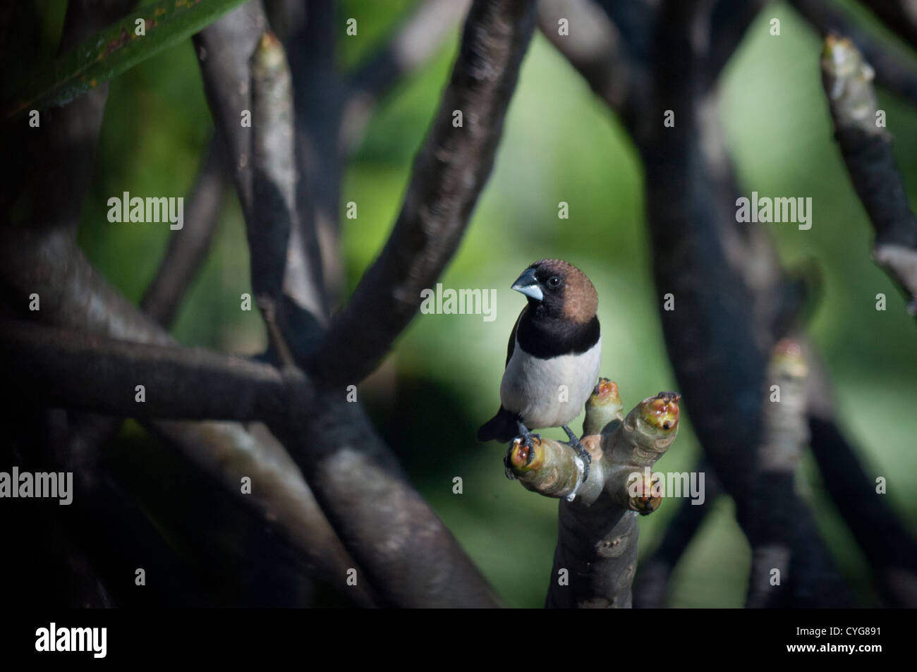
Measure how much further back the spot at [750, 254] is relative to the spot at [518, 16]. 336 mm.
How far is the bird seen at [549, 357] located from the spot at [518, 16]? 150 mm.
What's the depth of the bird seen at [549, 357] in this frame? 570 mm.
